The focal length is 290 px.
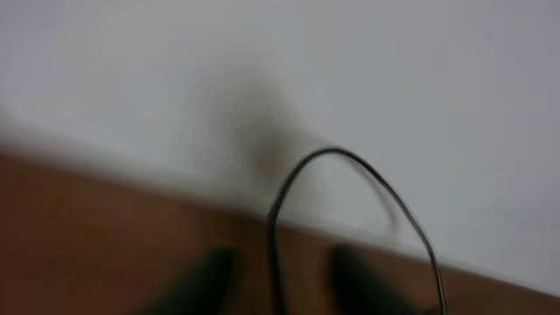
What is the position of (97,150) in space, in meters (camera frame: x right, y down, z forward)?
(-0.239, -0.010, 0.365)

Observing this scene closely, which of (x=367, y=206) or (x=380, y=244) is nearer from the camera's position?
(x=367, y=206)

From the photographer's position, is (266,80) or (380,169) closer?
(266,80)

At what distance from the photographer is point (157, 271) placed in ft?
1.142

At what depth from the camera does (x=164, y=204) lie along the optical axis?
0.403m

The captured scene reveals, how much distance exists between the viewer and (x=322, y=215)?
379 mm

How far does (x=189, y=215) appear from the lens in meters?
0.400

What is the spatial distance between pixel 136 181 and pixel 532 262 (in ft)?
1.785

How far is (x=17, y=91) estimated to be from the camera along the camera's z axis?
30.9cm

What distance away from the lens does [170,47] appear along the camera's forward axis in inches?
9.20

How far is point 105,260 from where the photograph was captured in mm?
344

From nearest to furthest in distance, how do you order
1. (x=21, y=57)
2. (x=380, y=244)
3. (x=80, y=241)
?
(x=21, y=57) < (x=80, y=241) < (x=380, y=244)

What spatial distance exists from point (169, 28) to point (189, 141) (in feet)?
0.417

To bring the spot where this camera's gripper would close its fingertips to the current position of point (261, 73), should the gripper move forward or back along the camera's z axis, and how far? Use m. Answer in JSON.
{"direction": "forward", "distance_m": 0.141}

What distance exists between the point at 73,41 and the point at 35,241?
25.3cm

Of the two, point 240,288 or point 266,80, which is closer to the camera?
point 266,80

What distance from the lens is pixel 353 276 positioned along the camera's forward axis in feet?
0.232

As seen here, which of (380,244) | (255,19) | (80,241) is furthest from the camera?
(380,244)

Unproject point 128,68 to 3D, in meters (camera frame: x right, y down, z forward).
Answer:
(-0.141, -0.081, 0.258)

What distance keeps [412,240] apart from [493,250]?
0.323 feet

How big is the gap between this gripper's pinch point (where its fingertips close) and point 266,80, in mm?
176

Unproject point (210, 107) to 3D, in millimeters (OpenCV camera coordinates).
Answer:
(-69, -49, 274)

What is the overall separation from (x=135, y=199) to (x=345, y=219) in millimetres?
292

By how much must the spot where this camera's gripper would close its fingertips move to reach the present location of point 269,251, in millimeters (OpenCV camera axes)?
(-16, 95, 296)

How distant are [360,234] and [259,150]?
195 millimetres

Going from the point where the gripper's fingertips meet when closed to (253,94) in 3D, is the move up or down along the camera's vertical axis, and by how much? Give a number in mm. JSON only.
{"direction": "up", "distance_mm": 90}

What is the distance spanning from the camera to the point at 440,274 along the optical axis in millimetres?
420
